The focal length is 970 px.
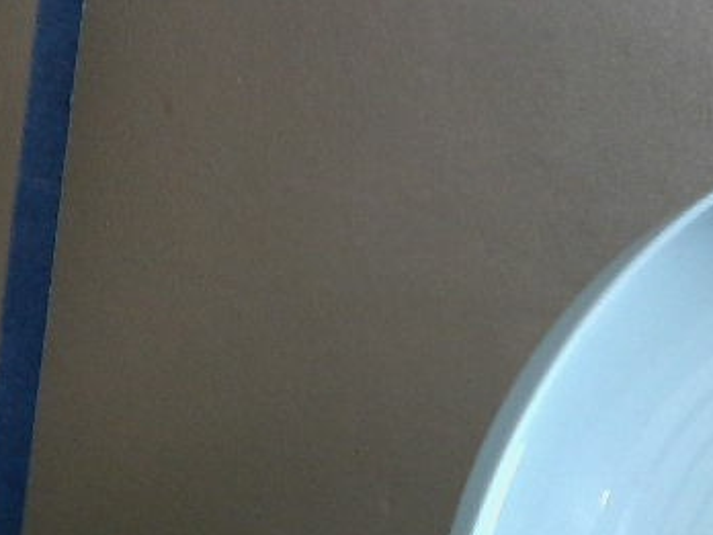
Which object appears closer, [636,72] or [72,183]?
[72,183]

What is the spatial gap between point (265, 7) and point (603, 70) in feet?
0.31

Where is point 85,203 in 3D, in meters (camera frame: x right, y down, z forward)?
(-0.064, -0.015, 0.229)

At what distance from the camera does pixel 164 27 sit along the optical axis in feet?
0.76

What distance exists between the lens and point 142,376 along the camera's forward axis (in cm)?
23.7

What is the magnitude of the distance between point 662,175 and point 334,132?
0.10 meters

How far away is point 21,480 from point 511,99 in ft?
0.51

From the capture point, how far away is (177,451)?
241 mm

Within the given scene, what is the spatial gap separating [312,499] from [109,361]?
0.06 m

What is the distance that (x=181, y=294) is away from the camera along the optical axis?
0.24 meters

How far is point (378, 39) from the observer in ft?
0.80

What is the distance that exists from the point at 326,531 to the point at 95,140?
11.5cm

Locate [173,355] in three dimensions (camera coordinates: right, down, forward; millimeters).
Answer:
(-45, 21, 238)

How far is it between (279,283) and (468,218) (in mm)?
53

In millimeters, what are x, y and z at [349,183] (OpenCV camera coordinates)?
(-2, -22, 246)

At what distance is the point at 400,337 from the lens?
0.25m

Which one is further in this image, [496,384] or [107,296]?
[496,384]

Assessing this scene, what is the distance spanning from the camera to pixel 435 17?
247 mm

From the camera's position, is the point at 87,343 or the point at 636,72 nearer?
the point at 87,343

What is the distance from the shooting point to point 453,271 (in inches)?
10.04

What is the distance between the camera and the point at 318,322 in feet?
0.81
